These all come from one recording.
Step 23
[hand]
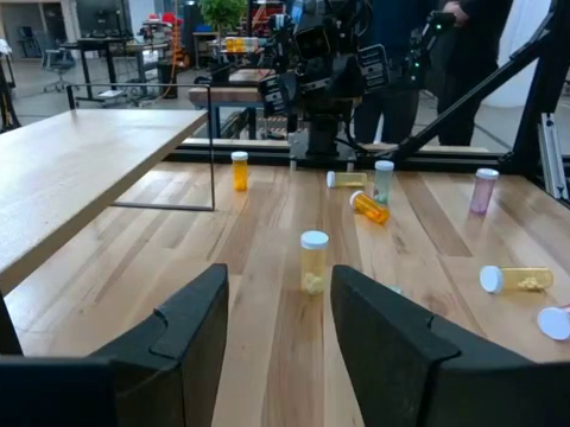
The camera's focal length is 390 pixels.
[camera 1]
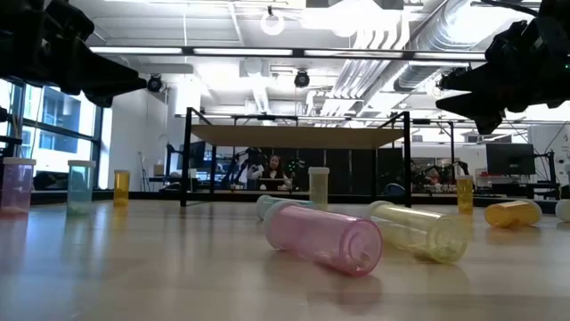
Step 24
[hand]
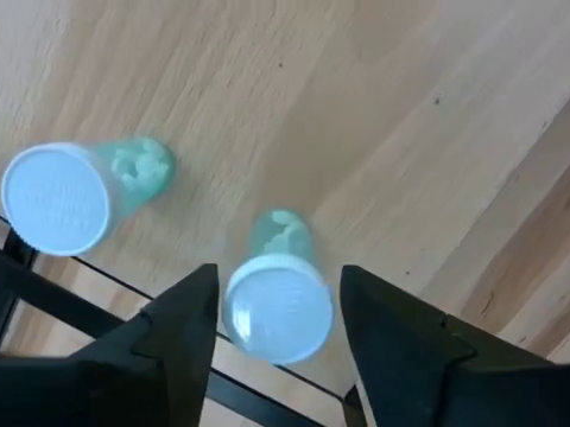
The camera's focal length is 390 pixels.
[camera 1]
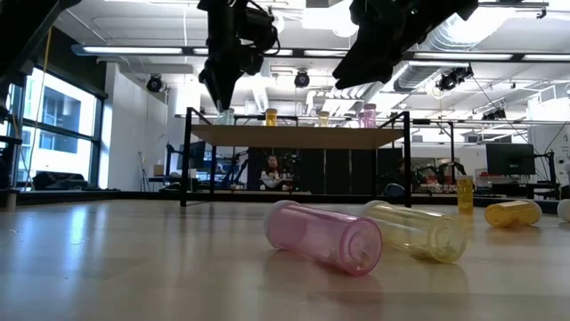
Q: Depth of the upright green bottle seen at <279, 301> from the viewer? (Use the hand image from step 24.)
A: Its depth is about 91 millimetres.
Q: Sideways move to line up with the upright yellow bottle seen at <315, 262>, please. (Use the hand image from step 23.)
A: Close to 51 millimetres right.
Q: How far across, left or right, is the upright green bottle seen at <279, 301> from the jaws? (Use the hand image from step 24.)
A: It comes to 3 millimetres left.
